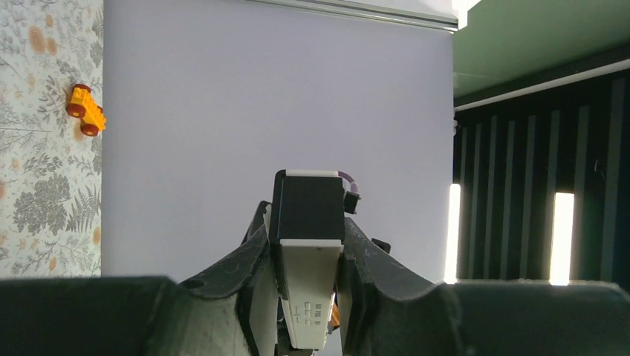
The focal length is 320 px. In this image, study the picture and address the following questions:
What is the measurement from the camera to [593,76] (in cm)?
179.5

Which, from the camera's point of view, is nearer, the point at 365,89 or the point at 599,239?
the point at 365,89

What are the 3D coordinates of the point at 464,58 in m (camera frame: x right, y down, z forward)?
(0.913, -0.756, 1.954)

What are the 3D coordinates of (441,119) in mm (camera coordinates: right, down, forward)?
(377, -186, 961)

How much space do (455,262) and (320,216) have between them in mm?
2720

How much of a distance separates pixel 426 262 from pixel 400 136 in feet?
1.263

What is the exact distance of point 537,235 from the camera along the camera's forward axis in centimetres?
199.9

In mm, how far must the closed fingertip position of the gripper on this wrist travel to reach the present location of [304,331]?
63

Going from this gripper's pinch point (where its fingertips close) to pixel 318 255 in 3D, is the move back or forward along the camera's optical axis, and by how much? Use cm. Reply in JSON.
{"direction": "back", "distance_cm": 4.7}

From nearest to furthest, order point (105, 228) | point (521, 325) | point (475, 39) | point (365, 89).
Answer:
point (521, 325), point (105, 228), point (365, 89), point (475, 39)

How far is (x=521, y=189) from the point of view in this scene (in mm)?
2093

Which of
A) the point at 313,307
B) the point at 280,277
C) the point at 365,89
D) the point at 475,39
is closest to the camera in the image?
the point at 280,277

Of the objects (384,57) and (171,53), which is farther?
(384,57)

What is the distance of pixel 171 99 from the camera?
78.7cm

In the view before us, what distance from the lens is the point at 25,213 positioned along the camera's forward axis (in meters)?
0.469

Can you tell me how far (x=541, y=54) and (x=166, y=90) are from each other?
203.5 cm

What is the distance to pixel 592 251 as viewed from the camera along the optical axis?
70.46 inches

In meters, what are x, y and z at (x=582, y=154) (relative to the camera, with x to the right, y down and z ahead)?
(1.562, -0.158, 1.858)

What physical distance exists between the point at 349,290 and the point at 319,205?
2.9 centimetres

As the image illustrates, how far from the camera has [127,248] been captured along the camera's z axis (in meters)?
0.771

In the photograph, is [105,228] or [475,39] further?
[475,39]

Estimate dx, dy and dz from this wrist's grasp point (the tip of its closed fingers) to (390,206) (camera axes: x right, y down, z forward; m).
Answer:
(0.217, 0.055, 0.780)

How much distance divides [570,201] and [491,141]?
64.6 cm

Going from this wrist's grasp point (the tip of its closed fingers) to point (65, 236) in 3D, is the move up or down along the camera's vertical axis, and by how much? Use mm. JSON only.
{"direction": "down", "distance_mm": 83}

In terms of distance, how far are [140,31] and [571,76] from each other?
2.214 meters

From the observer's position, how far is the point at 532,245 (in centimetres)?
201.1

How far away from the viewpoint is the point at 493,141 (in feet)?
7.527
